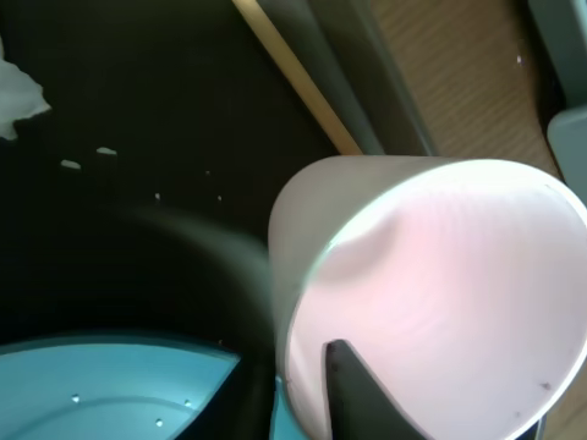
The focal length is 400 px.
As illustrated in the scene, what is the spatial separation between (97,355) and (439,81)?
175 mm

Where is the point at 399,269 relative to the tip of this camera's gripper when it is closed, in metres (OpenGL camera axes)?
(0.037, 0.017, -0.043)

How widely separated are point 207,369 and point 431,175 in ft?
0.363

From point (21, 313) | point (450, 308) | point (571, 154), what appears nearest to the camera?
point (450, 308)

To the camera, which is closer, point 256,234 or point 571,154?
point 256,234

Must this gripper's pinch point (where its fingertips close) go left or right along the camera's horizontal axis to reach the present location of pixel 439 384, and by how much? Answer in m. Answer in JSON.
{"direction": "right", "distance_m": 0.040}

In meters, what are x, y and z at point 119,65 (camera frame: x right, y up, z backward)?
(-0.061, 0.054, -0.139)

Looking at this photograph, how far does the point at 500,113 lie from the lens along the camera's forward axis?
0.188 m

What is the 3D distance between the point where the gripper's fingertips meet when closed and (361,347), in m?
0.036

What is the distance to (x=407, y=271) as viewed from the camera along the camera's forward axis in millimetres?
136

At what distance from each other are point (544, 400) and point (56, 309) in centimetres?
15.3

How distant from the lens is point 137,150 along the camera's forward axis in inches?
5.65

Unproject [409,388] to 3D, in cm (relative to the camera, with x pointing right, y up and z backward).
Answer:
(3.2, -4.7, -10.9)

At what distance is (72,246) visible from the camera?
0.461ft

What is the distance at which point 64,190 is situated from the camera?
0.454 feet

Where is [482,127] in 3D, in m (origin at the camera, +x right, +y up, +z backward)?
(0.089, 0.044, -0.186)

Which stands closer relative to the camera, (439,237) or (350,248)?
(439,237)

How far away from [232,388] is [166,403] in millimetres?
101

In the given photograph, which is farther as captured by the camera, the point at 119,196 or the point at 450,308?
the point at 119,196

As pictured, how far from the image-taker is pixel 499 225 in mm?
102

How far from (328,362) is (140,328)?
0.308ft

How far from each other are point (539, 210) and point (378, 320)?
61 mm

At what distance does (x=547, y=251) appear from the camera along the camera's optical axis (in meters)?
0.095

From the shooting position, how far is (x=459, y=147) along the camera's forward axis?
0.183 m

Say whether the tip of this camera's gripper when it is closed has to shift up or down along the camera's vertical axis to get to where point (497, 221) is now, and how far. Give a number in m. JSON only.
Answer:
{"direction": "up", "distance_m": 0.034}

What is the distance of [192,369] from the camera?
145 mm

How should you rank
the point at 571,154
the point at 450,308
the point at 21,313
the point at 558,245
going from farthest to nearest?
the point at 571,154 → the point at 21,313 → the point at 450,308 → the point at 558,245
